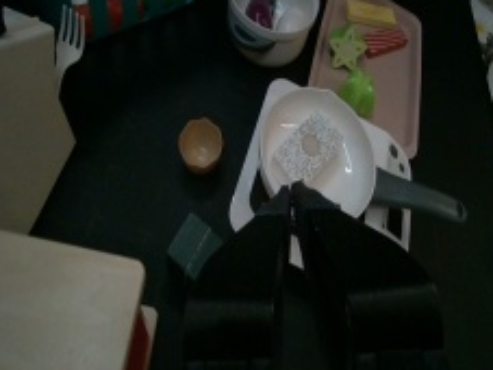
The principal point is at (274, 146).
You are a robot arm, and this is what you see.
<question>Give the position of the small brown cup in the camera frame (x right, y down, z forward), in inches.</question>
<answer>(-3.1, 0.0, 14.2)</answer>
